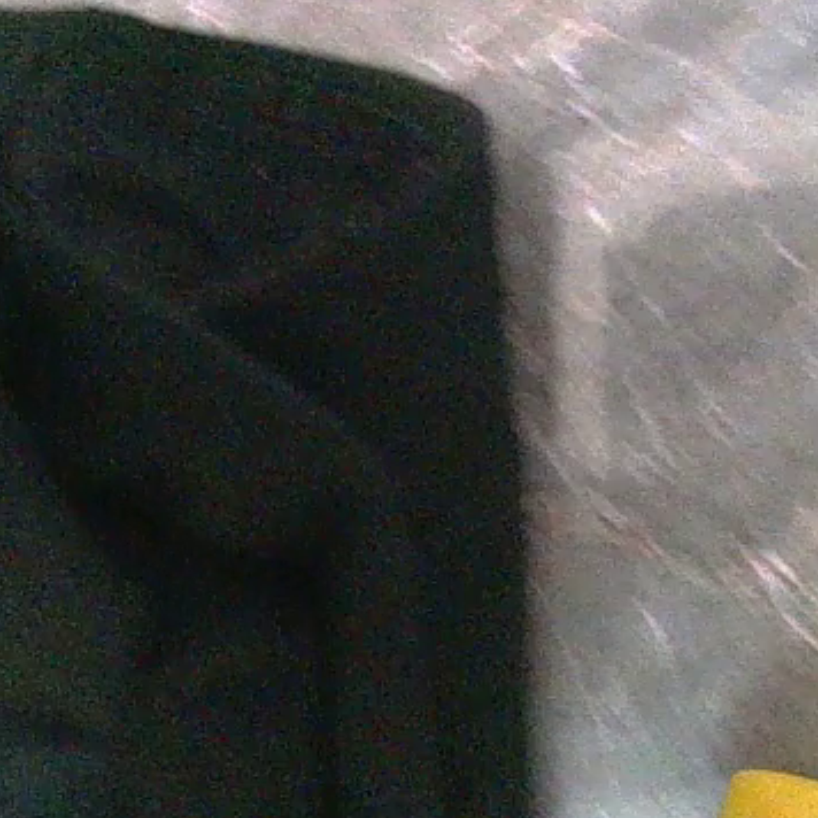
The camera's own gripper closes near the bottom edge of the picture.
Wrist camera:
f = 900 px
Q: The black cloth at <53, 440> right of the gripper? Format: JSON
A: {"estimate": false}
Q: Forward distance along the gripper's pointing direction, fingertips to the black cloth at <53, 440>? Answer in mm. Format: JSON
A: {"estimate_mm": 40}
